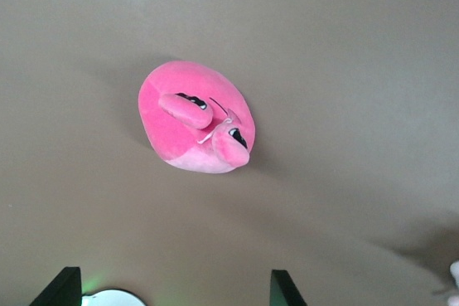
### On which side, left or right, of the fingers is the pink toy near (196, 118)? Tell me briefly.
The pink toy near (196, 118) lies to the gripper's right.

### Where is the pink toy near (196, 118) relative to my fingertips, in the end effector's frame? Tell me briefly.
Go 1.1 cm right, 10.0 cm up and 20.0 cm forward.

